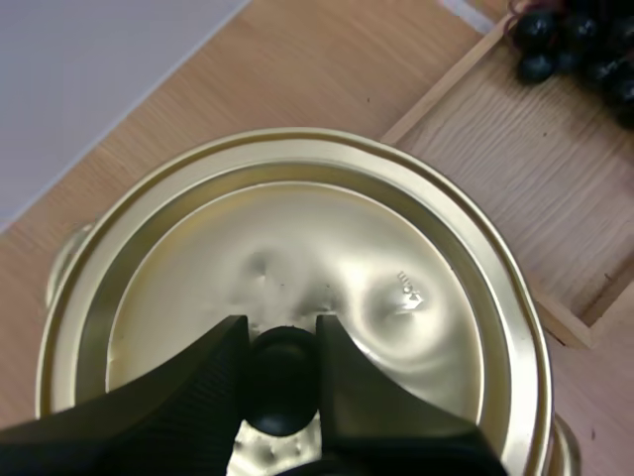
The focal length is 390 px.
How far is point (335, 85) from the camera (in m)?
0.262
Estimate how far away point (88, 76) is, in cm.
27.4
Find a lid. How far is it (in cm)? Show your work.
Pixel: (280, 227)
Edge pixels: (73, 258), (535, 316)
Span in pixels = √((535 − 73)² + (316 − 258)²) = 466 px
Physical span ≈ 17.4 cm
Distance from the camera = focal length × physical span / span in pixels = 390 × 17.4 / 466 = 14.6 cm
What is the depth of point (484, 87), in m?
0.246
